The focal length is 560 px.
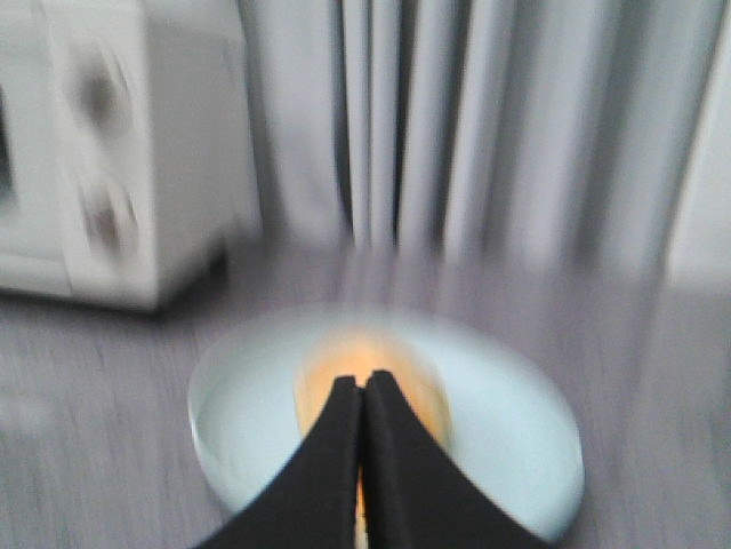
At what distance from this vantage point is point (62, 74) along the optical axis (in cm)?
35.4

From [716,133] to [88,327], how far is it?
68.3cm

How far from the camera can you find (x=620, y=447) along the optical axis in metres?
0.359

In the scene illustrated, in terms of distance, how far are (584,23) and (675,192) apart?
22.5 centimetres

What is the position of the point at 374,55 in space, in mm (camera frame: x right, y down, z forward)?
(13, -229, 630)

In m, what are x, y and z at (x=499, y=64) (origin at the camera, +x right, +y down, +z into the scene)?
(0.154, -0.219, 0.631)

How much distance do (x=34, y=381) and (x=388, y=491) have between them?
0.359 metres

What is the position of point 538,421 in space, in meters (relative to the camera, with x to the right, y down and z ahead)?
(0.100, 0.091, 0.322)

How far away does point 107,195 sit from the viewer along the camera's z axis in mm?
369

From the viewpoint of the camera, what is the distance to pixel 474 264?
0.718 meters

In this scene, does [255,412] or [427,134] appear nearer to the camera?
[255,412]

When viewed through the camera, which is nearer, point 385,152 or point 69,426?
point 69,426

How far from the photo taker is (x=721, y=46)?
0.627 metres

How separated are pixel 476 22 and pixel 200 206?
370 millimetres

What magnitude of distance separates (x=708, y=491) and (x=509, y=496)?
4.83 inches

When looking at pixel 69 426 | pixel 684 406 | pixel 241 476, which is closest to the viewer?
pixel 241 476

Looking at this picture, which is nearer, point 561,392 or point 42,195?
point 42,195

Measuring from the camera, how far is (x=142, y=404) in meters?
0.349

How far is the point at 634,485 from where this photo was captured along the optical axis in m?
0.321

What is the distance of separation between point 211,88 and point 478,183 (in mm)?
334

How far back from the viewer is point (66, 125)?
0.360 m

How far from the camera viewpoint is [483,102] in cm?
64.0

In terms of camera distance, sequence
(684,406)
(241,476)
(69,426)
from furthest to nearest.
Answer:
1. (684,406)
2. (69,426)
3. (241,476)
